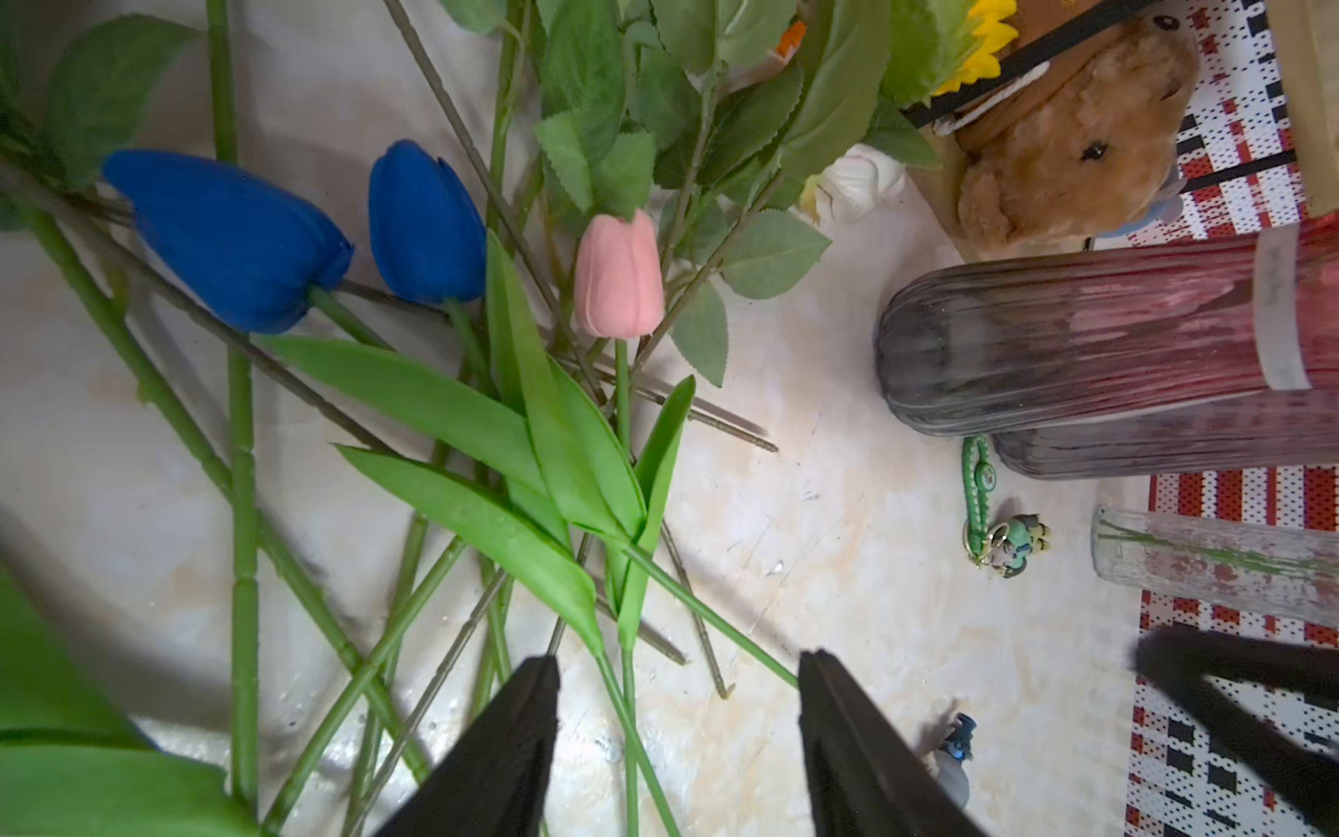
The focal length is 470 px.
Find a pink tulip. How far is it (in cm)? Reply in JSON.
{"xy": [621, 291], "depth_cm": 16.7}
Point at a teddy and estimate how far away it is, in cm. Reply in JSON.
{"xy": [1067, 172], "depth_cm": 30.1}
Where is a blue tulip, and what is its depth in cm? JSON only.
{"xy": [239, 236], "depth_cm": 11.3}
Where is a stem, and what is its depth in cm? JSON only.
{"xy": [634, 553], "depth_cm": 18.0}
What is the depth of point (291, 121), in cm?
15.6
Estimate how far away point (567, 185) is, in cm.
16.6
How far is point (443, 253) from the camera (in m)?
0.141
